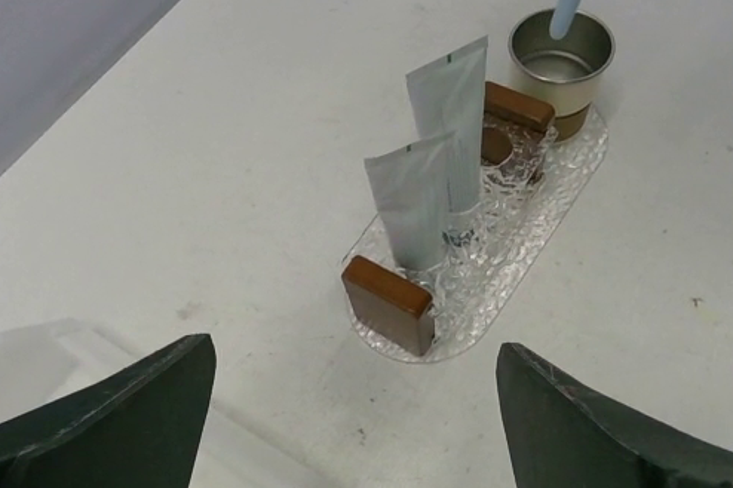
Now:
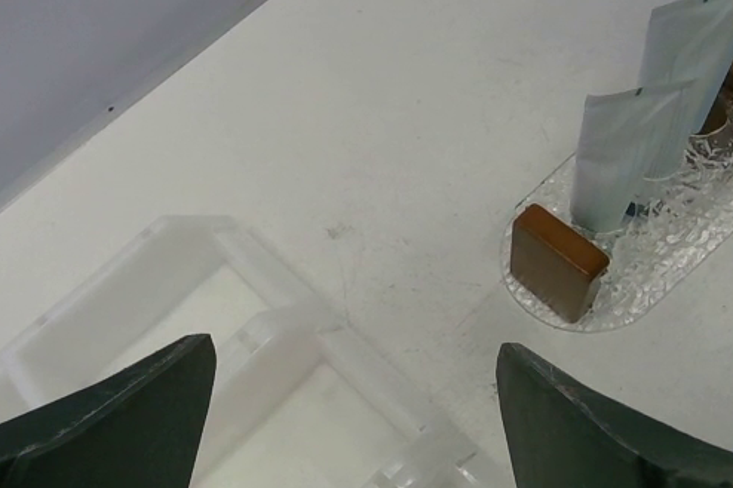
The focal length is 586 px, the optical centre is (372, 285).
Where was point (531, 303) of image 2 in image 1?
[382, 344]
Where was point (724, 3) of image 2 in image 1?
[467, 61]
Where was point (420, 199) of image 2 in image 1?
[264, 264]
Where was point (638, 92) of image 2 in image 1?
[408, 149]
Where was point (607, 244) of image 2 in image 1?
[427, 280]
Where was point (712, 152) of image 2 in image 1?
[505, 179]
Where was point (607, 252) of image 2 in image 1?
[428, 288]
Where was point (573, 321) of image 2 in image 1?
[421, 354]
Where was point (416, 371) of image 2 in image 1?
[285, 433]
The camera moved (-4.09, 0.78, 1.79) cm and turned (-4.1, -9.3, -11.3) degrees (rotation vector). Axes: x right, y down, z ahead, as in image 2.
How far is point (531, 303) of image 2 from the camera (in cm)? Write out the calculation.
Same point in image 1: (382, 344)
Lens distortion: small
With the camera's turn undone = (382, 344) rotated by (4.1, 9.3, 11.3) degrees = (470, 313)
Shift in x = 470 - 531 = -61 px
Pixels from centre = 470 - 372 = 98 px
Depth = (focal length * move right - pixels from centre * move ahead) / shift = (586 * (-4.09) - 98 * 1.79) / (-61) = (-2396.74 - 175.42) / (-61) = -2572.16 / (-61) = 42.2 cm
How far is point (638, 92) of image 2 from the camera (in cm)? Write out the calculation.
Same point in image 1: (408, 149)
Lens distortion: small
With the camera's turn undone = (408, 149) rotated by (4.1, 9.3, 11.3) degrees = (538, 120)
Shift in x = 538 - 638 = -100 px
Pixels from centre = 538 - 372 = 166 px
Depth = (focal length * move right - pixels from centre * move ahead) / shift = (586 * (-4.09) - 166 * 1.79) / (-100) = (-2396.74 - 297.14) / (-100) = -2693.88 / (-100) = 26.9 cm
